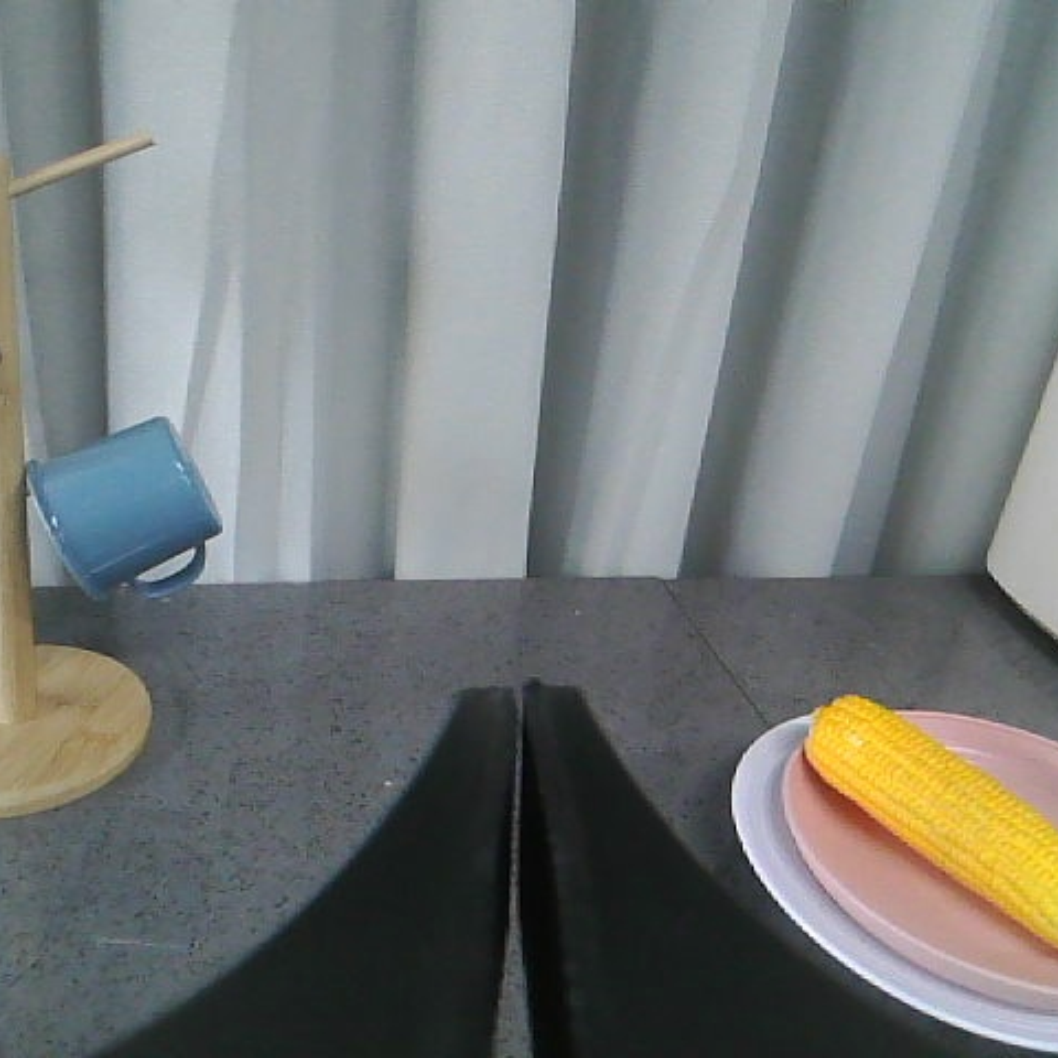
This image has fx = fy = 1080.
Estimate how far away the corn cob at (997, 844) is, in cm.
50.2
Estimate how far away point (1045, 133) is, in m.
0.742
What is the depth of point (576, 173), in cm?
68.1
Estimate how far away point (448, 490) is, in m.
0.732
